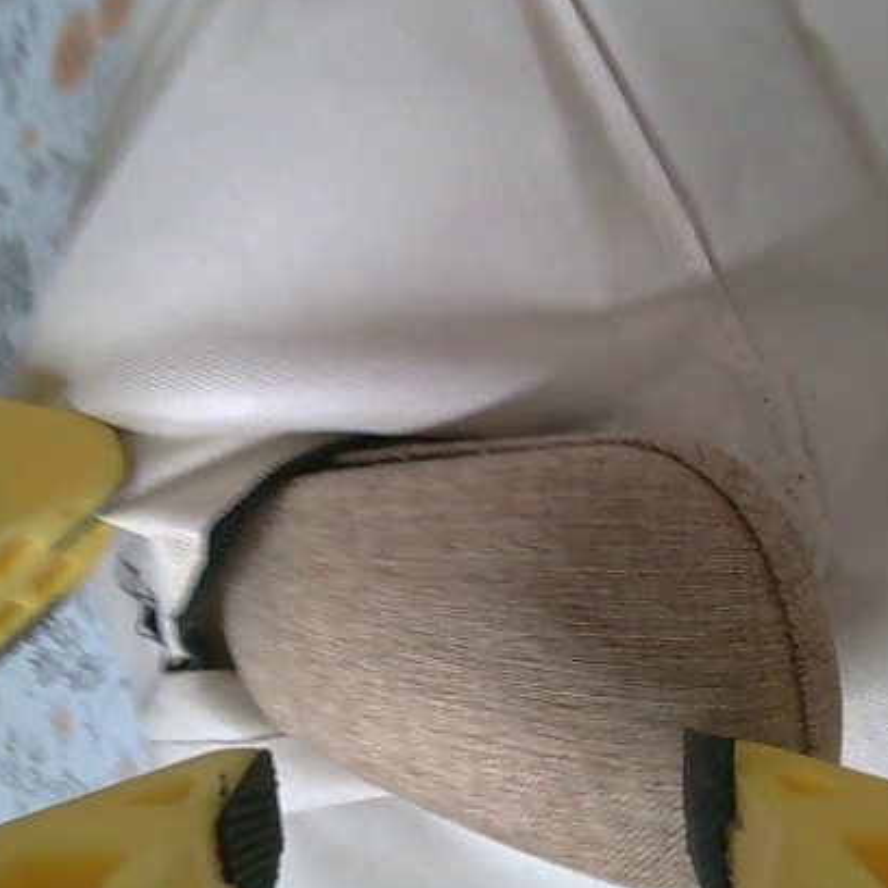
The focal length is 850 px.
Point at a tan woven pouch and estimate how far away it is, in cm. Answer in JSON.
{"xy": [512, 636], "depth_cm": 13.2}
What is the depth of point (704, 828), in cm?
8.8
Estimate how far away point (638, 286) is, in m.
0.165
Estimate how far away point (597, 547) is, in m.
0.130
